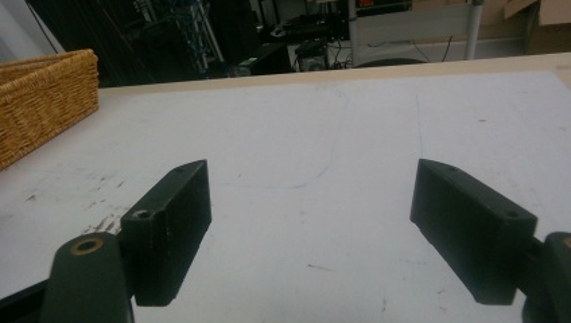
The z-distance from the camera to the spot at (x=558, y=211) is 169 millimetres.
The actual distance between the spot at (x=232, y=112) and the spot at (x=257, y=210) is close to 183 millimetres.
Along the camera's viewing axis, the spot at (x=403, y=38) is 1580 millimetres out.
